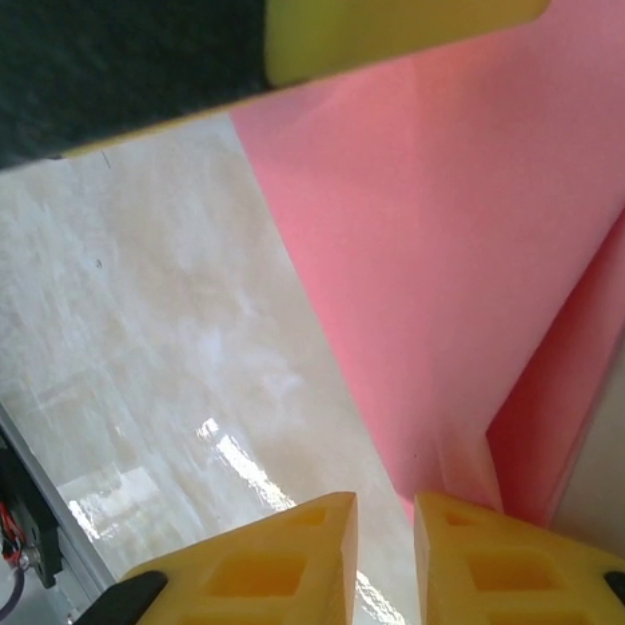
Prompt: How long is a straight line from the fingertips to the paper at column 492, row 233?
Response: approx 5.3 cm

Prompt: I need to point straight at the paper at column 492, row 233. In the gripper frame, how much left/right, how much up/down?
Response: right 1.5 cm, up 5.0 cm

